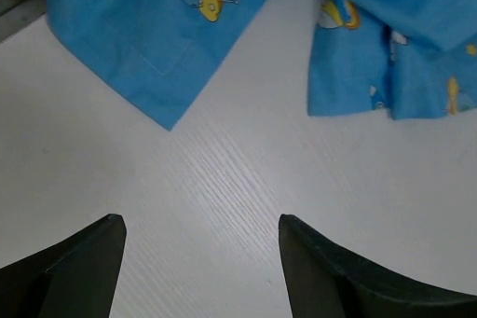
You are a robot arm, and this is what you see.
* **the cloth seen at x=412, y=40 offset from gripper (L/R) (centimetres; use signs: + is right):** 16.8
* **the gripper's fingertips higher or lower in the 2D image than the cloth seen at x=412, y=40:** lower
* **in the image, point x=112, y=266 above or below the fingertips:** below
